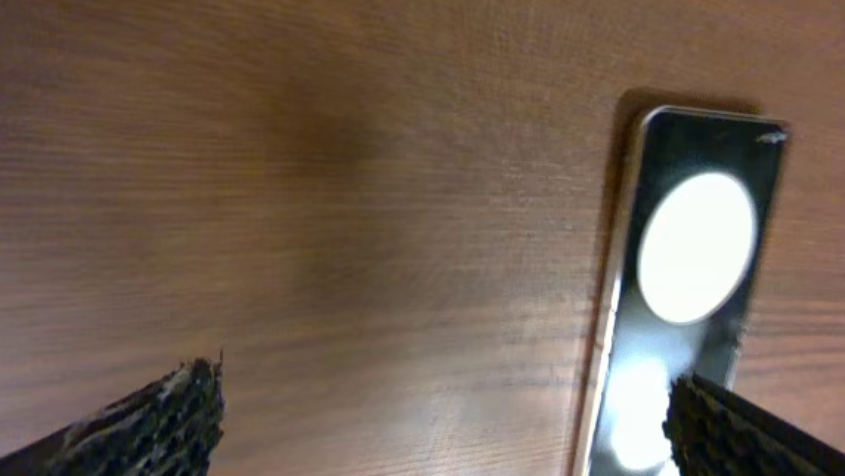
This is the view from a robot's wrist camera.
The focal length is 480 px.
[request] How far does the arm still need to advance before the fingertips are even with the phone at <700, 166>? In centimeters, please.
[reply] Still 8.6 centimeters.
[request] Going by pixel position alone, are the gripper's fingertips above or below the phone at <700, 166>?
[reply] In the picture, the gripper's fingertips are below the phone at <700, 166>.
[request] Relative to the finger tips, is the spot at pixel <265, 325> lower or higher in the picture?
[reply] In the picture, the spot at pixel <265, 325> appears higher than the finger tips.
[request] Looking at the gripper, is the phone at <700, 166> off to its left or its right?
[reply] Right, I think.
